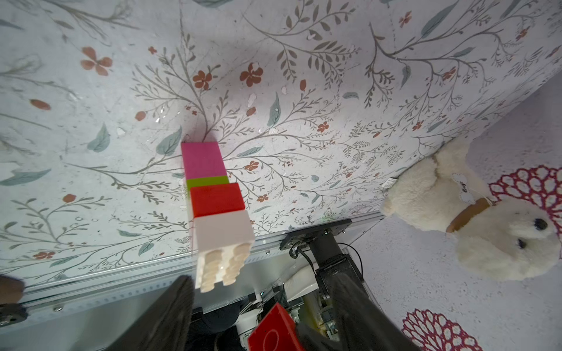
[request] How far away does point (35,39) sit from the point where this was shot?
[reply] around 3.7 inches
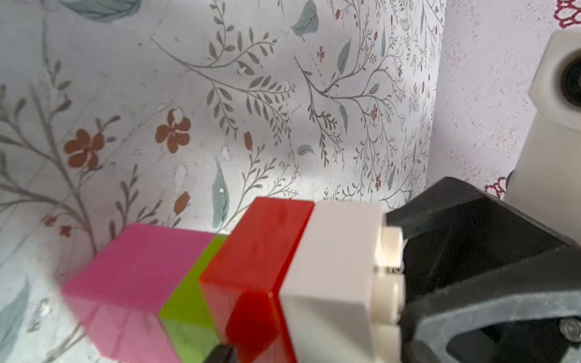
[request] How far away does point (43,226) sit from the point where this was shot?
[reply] around 4.5 inches
